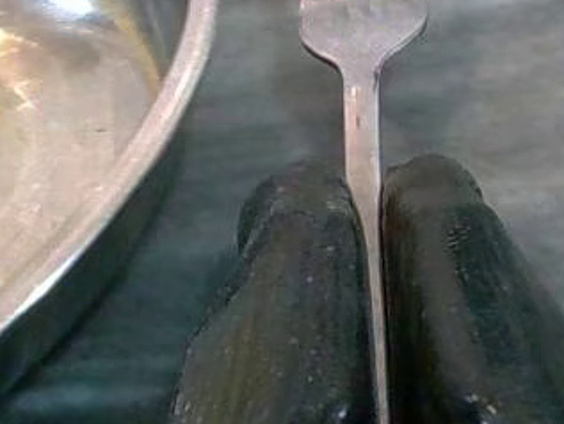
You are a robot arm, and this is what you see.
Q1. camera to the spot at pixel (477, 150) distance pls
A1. 10.2 centimetres

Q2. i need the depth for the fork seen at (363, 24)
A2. 12.8 centimetres

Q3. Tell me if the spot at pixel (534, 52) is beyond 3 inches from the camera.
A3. Yes

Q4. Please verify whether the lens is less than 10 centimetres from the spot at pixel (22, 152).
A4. No

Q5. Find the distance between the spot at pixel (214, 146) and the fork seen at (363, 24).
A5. 3.6 centimetres

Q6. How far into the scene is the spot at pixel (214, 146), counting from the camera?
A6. 12.1 centimetres

